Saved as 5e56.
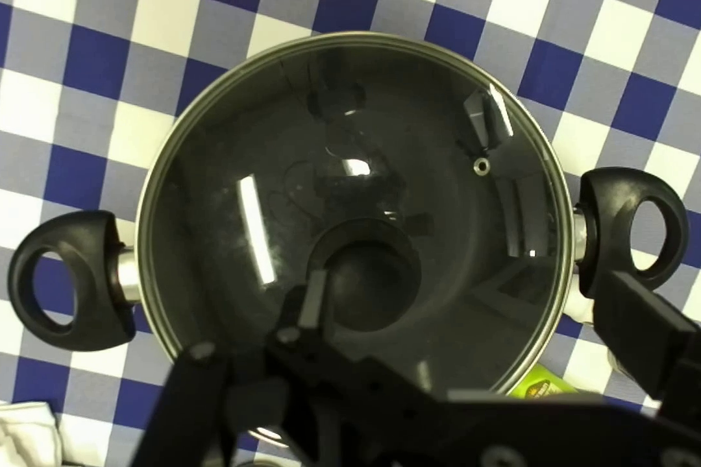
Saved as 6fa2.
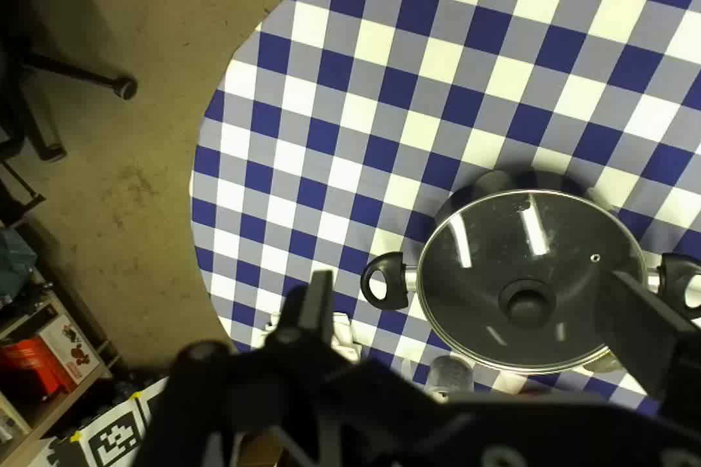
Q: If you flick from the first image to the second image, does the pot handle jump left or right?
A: right
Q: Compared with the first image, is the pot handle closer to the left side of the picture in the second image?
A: no
